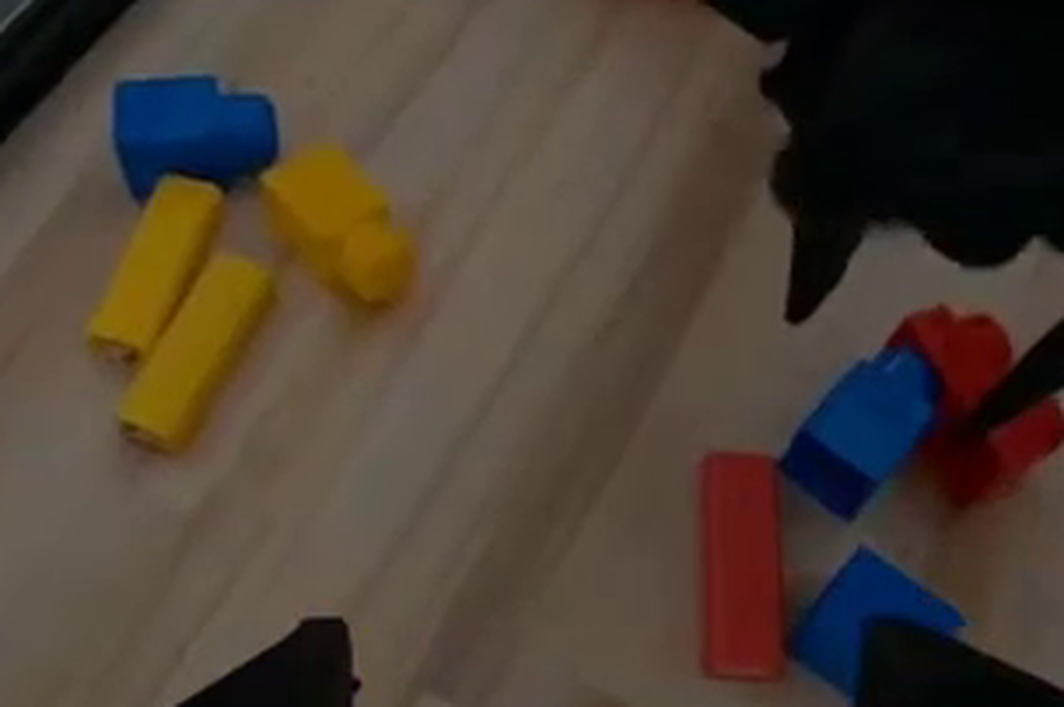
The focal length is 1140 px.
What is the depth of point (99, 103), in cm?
45.7
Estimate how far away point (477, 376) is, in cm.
41.0
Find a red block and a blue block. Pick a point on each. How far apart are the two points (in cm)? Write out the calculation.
Red block: pixel (740, 512), depth ≈ 37.6 cm
Blue block: pixel (855, 439), depth ≈ 37.0 cm
Offset in the image plane ≈ 4.4 cm
Depth offset = 37.6 - 37.0 = 0.6 cm
Total distance = √(offset in the image plane² + depth offset²) = √(4.4² + 0.6²) = 4.4 cm
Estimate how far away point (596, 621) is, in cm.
37.2
